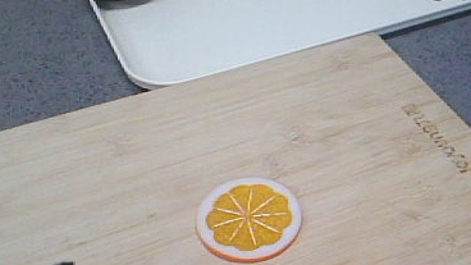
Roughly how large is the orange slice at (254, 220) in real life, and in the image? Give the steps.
Physical size ≈ 5.7 cm
Opposite edges: (196, 220), (301, 220)
Size in pixels = 301 - 196 = 105 px
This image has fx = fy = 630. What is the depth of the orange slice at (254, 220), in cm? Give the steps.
Depth = focal length * physical size / size in pixels = 630 * 5.7 / 105 = 34.2 cm
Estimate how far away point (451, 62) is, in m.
0.47
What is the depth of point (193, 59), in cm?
46.6
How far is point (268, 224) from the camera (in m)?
0.34
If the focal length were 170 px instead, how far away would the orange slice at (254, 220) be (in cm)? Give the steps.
Depth = focal length * physical size / size in pixels = 170 * 5.7 / 105 = 9.2 cm
